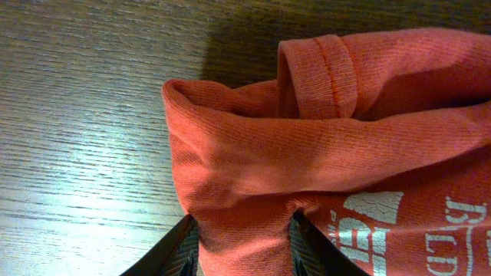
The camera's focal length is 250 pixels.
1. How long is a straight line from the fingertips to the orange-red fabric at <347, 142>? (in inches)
2.0
